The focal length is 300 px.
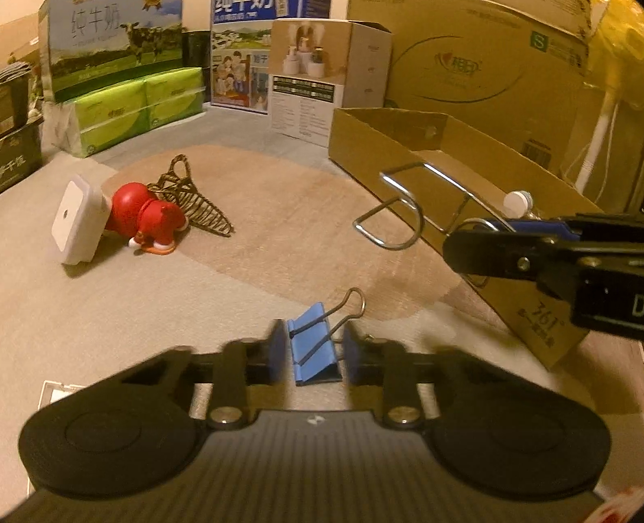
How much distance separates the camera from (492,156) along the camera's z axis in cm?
35.8

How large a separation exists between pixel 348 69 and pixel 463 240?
306 mm

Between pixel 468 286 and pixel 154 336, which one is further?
pixel 468 286

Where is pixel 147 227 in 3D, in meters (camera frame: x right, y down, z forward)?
(-0.128, -0.024, 0.196)

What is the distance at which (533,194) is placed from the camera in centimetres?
31.8

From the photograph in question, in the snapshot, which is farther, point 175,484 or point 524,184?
point 524,184

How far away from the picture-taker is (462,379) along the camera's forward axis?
0.230ft

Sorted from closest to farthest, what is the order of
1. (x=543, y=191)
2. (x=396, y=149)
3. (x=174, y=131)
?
1. (x=396, y=149)
2. (x=543, y=191)
3. (x=174, y=131)

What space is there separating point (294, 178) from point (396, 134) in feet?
0.563

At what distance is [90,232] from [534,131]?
0.549 m

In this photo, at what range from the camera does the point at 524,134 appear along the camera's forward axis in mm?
357

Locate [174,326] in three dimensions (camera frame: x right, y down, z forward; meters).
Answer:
(-0.086, 0.039, 0.161)

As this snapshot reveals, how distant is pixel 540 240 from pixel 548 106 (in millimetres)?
406

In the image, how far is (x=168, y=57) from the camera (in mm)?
420

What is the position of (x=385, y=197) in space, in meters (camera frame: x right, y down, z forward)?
(0.061, -0.061, 0.284)

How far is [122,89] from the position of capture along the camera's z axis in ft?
1.098

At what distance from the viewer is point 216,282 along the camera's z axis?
0.193m

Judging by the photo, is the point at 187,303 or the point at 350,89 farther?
the point at 350,89

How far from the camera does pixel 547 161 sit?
14.13 inches

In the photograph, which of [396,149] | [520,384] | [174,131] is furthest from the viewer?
[174,131]

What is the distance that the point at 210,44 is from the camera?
477 millimetres

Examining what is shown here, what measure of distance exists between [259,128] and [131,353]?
1.293ft

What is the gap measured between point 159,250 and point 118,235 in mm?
52
